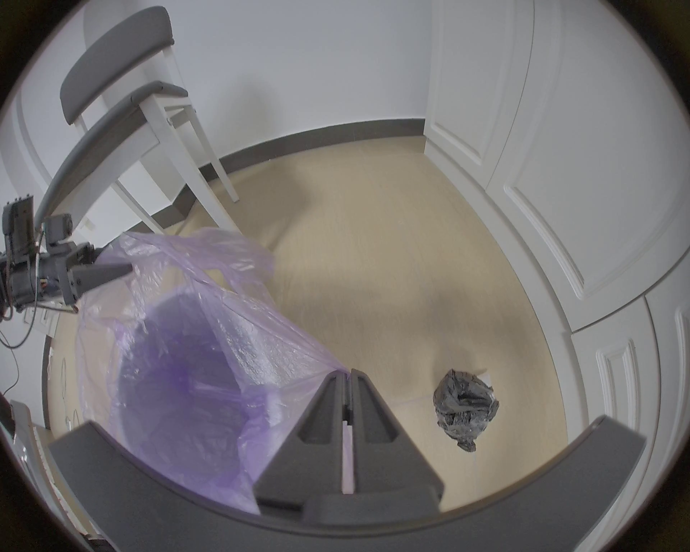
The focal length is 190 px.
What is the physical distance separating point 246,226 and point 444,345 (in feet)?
2.068

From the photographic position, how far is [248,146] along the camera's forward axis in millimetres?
691

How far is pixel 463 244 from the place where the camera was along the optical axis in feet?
1.411

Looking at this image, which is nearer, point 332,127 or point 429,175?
point 429,175

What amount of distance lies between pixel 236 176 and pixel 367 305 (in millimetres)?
854

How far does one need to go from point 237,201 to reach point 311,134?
0.447m

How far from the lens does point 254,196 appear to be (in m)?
0.628

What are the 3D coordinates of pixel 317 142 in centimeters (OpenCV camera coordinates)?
(-12.9, -62.3, 74.7)

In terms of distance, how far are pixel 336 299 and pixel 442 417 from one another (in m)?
0.286

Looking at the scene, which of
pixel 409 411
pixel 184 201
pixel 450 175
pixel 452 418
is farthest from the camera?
pixel 184 201

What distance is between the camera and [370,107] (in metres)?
0.637

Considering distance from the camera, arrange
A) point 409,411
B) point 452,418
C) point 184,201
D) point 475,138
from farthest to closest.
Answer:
point 184,201, point 475,138, point 409,411, point 452,418

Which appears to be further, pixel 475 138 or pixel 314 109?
pixel 314 109

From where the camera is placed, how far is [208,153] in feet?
1.465

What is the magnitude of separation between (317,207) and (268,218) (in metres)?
0.161

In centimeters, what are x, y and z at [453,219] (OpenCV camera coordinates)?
(31.2, -16.5, 47.5)

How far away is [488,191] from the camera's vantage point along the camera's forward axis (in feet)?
1.273

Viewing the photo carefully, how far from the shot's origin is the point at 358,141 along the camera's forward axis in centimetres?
77.1

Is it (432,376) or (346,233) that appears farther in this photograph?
(346,233)

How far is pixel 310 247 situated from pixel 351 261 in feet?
0.381

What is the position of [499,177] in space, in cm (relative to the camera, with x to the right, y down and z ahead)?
(37.6, -24.1, 33.5)

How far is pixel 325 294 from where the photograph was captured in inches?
15.83

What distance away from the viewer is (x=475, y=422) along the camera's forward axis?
0.164m
